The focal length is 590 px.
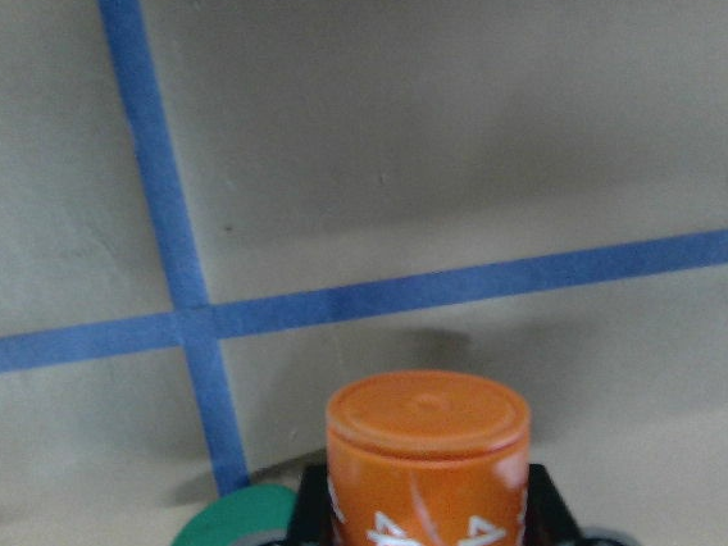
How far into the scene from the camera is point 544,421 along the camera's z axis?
7.21 inches

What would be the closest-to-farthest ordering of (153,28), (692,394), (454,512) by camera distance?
(454,512) → (153,28) → (692,394)

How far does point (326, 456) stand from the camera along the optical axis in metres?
0.183

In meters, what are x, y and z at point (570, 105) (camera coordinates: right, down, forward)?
(0.058, -0.047, 0.164)

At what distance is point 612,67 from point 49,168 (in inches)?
6.15

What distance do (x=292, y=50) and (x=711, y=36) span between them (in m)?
0.115

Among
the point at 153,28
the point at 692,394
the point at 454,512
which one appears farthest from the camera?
the point at 692,394

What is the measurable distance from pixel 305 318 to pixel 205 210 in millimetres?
41

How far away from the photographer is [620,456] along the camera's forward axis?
0.612ft

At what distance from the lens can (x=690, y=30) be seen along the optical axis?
16.0cm

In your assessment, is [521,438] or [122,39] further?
[122,39]

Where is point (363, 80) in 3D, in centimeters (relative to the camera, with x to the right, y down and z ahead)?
(0.0, -5.2, 16.1)

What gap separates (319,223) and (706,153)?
113 mm

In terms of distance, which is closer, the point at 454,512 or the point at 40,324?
the point at 454,512

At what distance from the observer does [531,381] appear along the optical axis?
0.180 metres

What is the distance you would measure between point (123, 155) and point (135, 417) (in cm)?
7.6

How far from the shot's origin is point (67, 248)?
16.8cm

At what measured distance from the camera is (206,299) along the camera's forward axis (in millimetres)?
172

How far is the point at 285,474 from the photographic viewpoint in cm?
18.4

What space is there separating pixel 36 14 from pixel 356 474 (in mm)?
139

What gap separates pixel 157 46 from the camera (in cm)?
15.7

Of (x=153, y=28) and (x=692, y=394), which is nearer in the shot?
(x=153, y=28)

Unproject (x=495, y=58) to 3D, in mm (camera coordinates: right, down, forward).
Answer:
(36, -58, 160)
